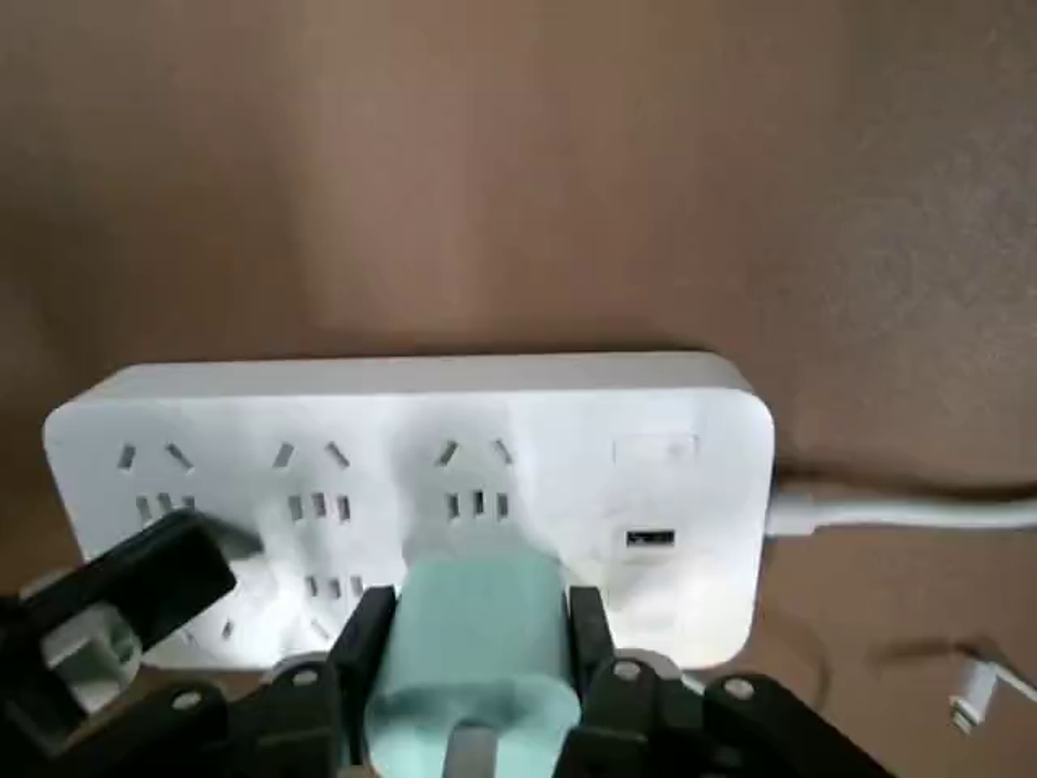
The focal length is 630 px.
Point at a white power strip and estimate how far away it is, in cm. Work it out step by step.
Location: (624, 462)
Opposite edges: (67, 510), (765, 510)
Size in pixels = 765 - 67 = 698 px
True size ~ 18.0 cm
Distance from the camera = focal length * true size / size in pixels = 630 * 18.0 / 698 = 16.2 cm
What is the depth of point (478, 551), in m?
0.16
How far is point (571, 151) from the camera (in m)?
0.15
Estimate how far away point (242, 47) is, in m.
0.15
